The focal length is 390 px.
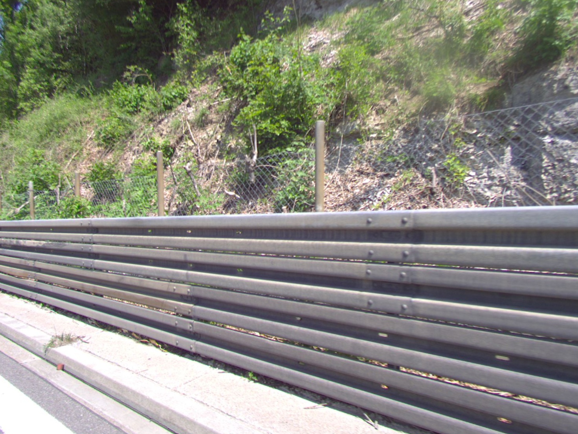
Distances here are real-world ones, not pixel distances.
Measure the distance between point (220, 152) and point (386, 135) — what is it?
3672mm

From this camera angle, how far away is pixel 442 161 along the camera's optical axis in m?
5.54

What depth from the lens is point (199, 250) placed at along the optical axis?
3525 millimetres

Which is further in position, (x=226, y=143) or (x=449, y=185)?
(x=226, y=143)

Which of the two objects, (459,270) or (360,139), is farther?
(360,139)

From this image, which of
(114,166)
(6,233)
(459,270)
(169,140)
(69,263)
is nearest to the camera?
(459,270)

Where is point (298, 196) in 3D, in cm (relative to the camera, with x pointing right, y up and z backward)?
(13, 30, -590)

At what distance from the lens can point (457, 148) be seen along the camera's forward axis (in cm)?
542

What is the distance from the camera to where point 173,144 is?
9.69 metres

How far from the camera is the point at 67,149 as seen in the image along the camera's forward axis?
14318 millimetres

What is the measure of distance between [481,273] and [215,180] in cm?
638

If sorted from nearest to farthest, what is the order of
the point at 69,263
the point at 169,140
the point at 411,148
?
the point at 69,263, the point at 411,148, the point at 169,140

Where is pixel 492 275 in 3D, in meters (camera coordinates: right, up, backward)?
(1.04, -0.29, -2.13)

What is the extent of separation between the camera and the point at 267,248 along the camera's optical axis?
2984mm

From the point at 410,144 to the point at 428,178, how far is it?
0.61m

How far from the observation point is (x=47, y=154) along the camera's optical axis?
543 inches

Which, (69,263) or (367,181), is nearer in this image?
(69,263)

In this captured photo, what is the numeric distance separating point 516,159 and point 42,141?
16384mm

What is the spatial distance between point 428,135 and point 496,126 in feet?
2.91

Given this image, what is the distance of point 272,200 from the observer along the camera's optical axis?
6687mm

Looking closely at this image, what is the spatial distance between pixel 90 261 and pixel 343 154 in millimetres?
4226

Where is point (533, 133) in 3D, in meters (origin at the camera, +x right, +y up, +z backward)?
(2.85, 0.95, -4.90)

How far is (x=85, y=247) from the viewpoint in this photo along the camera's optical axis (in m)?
4.79
